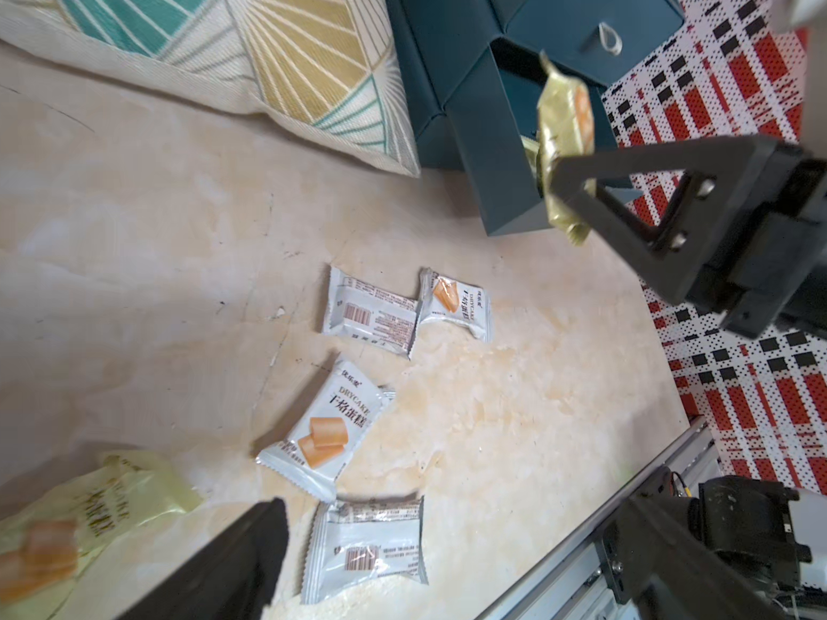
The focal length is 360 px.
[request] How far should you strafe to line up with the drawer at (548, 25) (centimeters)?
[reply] right 7.3cm
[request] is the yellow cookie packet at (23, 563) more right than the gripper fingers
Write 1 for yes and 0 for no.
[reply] 0
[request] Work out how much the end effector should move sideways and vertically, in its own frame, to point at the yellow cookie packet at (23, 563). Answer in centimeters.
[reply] left 17.2cm, then down 6.1cm
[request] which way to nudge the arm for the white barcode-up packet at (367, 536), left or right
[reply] left
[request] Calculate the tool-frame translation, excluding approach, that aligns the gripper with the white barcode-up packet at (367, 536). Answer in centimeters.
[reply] left 5.3cm, then down 13.5cm
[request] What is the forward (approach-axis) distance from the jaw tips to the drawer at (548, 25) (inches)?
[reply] around 10.4in
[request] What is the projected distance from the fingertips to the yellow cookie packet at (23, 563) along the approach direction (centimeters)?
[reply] around 2.5cm
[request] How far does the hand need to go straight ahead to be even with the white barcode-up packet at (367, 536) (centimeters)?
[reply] around 8.4cm
